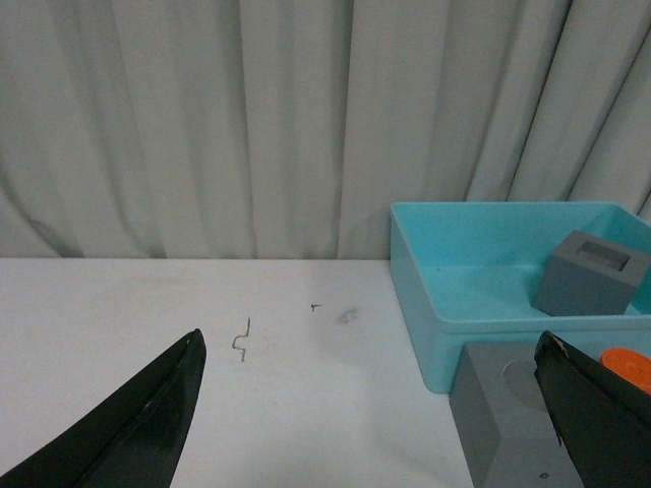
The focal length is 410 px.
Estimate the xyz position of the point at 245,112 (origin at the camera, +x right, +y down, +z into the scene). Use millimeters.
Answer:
(-94, -162, 476)

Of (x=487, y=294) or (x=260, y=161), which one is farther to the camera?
(x=487, y=294)

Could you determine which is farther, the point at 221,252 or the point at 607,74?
the point at 221,252

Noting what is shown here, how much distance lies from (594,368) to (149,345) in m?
0.453

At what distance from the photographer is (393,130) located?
47.8cm

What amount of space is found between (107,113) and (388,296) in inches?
16.04

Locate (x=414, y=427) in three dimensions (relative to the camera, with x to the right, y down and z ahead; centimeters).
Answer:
(8.1, 16.1, 36.7)

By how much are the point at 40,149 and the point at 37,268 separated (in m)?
0.183

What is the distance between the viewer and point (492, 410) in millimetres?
291

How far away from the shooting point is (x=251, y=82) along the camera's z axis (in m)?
0.442

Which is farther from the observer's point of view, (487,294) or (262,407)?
(487,294)

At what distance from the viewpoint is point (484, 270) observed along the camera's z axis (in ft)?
1.904

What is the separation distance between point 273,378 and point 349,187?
0.823 ft

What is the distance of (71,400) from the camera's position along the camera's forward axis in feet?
1.272

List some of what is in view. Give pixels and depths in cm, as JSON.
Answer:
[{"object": "round-recess cube", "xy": [505, 423], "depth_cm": 28.1}]

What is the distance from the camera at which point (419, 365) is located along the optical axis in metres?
0.421

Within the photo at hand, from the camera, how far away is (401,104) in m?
0.460

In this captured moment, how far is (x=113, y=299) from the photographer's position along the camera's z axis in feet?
1.701
